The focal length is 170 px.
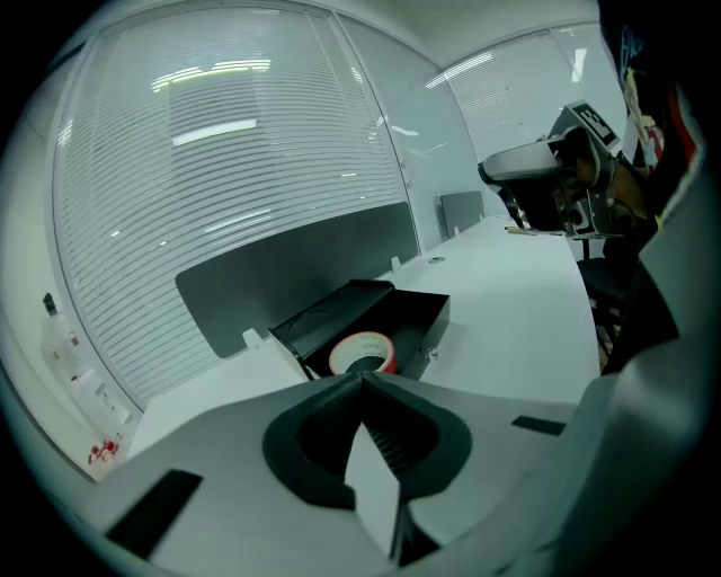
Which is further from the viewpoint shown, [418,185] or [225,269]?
[418,185]

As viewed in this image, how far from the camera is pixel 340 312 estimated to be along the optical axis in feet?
0.982

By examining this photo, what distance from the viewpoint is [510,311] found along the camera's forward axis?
0.808 ft

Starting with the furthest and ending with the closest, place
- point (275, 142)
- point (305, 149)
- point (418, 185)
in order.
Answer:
1. point (418, 185)
2. point (305, 149)
3. point (275, 142)

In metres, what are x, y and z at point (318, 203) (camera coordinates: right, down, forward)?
(-0.115, -0.241, 0.456)

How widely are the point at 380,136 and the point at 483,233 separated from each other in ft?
2.279

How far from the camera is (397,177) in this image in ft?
2.017

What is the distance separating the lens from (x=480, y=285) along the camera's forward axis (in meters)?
0.358

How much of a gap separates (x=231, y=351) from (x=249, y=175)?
0.437m

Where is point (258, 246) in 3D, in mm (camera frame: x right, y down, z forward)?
(-228, -93, 353)

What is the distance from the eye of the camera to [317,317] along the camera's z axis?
0.306 m

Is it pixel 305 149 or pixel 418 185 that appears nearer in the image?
pixel 305 149

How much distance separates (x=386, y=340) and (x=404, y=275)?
37.2 cm

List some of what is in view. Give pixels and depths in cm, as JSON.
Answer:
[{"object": "box", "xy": [424, 316], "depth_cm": 30.8}, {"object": "tape", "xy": [364, 352], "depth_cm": 25.3}, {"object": "dark screen", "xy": [282, 277], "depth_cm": 39.5}]

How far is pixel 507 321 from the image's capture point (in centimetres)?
23.1

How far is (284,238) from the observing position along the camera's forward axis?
1.258ft

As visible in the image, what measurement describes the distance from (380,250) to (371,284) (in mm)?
228

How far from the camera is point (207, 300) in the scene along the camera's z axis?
0.302 metres
